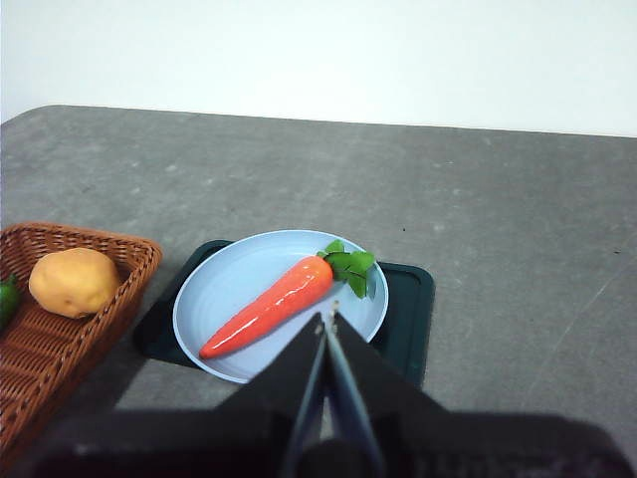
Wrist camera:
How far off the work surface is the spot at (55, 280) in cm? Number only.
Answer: 6.7
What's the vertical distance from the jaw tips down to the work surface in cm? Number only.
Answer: 23.1
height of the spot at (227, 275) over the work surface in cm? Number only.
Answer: 1.8
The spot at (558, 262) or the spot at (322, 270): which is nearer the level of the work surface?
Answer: spot at (558, 262)
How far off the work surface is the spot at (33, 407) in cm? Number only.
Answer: 6.4
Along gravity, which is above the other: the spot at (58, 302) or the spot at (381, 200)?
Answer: spot at (58, 302)
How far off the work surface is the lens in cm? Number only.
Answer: 33.1
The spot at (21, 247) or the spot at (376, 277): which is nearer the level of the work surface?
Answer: spot at (376, 277)
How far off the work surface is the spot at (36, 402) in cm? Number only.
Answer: 6.6
